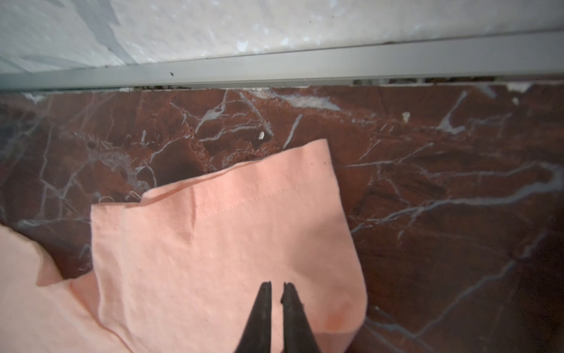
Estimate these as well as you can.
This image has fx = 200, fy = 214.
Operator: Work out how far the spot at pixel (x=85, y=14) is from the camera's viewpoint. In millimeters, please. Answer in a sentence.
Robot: Relative to the camera, the spot at pixel (x=85, y=14) sits at a depth of 154 millimeters.
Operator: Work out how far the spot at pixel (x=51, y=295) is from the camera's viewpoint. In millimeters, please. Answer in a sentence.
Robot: Relative to the camera, the spot at pixel (x=51, y=295) sits at a depth of 150 millimeters.
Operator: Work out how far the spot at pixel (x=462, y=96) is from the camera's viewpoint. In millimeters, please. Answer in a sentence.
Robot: Relative to the camera, the spot at pixel (x=462, y=96) sits at a depth of 96 millimeters.
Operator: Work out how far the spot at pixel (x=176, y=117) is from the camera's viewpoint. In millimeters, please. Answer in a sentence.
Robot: Relative to the camera, the spot at pixel (x=176, y=117) sits at a depth of 152 millimeters.
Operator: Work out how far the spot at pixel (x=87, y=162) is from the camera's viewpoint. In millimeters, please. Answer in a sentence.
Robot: Relative to the camera, the spot at pixel (x=87, y=162) sits at a depth of 180 millimeters.
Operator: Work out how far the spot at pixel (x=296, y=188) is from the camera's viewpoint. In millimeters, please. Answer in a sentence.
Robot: Relative to the camera, the spot at pixel (x=296, y=188) sits at a depth of 113 millimeters.
